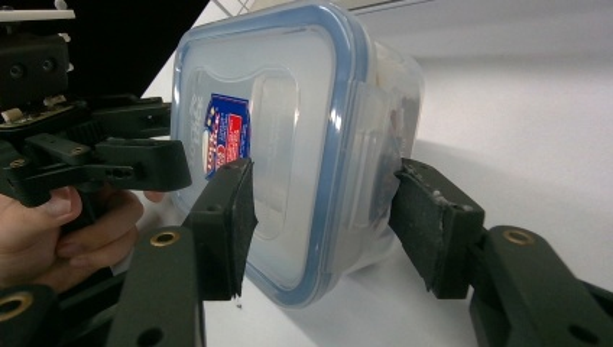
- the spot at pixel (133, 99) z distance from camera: 215 mm
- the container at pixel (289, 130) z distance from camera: 95 mm
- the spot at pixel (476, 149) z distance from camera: 124 mm
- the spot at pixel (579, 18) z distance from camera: 121 mm
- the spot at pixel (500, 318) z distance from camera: 63 mm
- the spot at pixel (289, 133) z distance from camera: 95 mm
